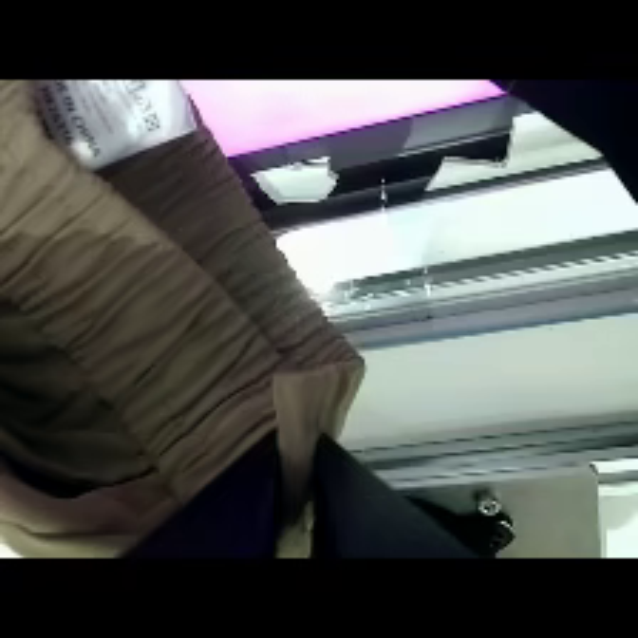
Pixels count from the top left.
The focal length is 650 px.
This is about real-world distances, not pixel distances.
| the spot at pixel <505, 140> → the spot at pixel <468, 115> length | 1.7 cm |
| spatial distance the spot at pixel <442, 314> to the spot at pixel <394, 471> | 9.4 cm |
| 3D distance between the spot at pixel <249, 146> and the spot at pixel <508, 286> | 11.7 cm |
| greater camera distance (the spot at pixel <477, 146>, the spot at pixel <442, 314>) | the spot at pixel <442, 314> |
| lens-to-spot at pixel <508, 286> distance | 26.5 cm |
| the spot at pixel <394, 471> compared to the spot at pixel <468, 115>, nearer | the spot at pixel <468, 115> |
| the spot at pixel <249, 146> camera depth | 24.5 cm |
